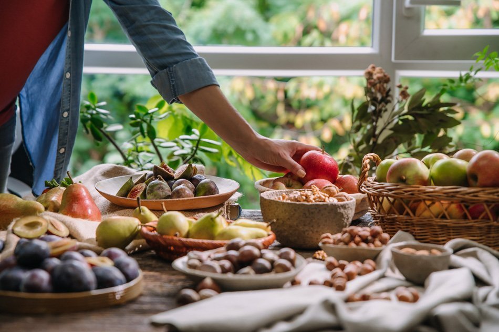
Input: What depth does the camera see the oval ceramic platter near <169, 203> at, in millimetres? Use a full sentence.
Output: Seen from the camera, the oval ceramic platter near <169, 203> lies at a depth of 1419 mm.
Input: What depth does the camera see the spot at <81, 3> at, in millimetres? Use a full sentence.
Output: Seen from the camera, the spot at <81, 3> lies at a depth of 1790 mm.
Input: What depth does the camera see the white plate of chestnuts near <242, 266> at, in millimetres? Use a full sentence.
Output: Seen from the camera, the white plate of chestnuts near <242, 266> lies at a depth of 1114 mm.
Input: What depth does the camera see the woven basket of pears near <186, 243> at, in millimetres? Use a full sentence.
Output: Seen from the camera, the woven basket of pears near <186, 243> lies at a depth of 1205 mm.
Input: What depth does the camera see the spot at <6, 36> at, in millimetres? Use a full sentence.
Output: Seen from the camera, the spot at <6, 36> lies at a depth of 1721 mm.
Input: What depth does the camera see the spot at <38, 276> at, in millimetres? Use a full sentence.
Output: Seen from the camera, the spot at <38, 276> lies at a depth of 1026 mm.
